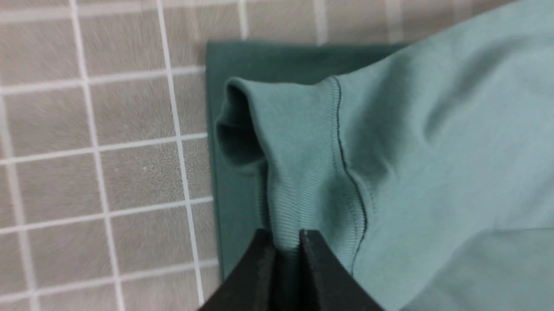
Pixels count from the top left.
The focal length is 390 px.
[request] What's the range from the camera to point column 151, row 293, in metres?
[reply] 0.244
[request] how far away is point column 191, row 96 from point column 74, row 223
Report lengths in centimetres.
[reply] 10.5
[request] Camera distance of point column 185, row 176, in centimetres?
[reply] 24.5
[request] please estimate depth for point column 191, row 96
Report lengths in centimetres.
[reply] 24.4
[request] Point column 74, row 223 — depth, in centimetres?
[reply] 23.8
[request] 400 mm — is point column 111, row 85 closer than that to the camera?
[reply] Yes
